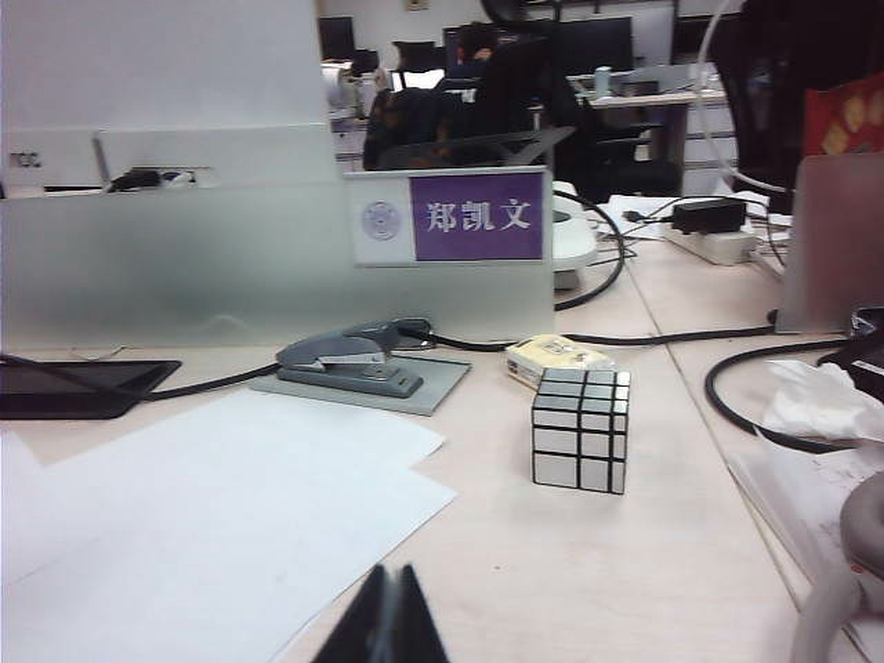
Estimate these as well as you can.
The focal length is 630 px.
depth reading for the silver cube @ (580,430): 38.4 centimetres
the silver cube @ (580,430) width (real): 5.8 centimetres
